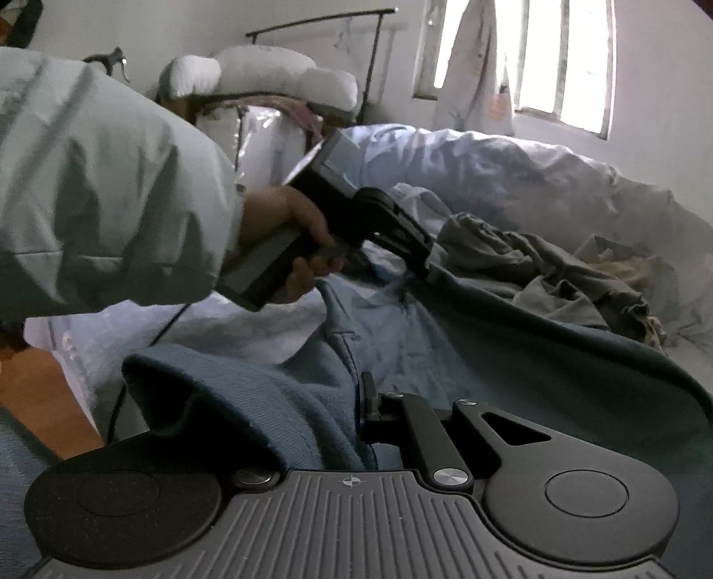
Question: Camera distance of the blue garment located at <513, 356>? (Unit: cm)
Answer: 26.9 cm.

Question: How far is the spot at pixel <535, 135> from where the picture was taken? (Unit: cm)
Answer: 109.1 cm.

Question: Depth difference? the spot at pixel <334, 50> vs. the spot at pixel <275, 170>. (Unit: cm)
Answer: 31.0 cm.

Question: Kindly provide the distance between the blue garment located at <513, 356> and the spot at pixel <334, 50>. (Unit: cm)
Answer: 179.2 cm.

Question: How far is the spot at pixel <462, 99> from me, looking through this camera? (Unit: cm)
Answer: 112.2 cm.

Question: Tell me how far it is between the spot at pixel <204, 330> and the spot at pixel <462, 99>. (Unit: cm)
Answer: 130.6 cm.

